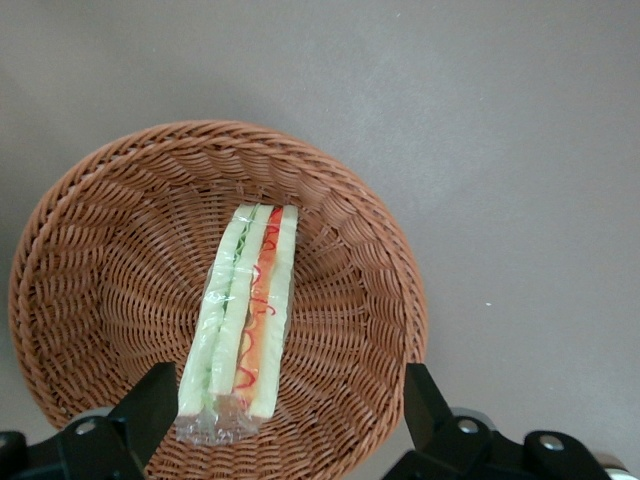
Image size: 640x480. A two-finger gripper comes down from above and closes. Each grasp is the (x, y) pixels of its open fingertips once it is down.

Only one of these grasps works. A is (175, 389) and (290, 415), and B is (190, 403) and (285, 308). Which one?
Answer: A

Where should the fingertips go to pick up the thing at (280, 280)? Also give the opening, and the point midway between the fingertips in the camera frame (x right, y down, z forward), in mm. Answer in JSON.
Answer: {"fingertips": [[165, 353], [308, 361]], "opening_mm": 81, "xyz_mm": [-48, 63, 218]}

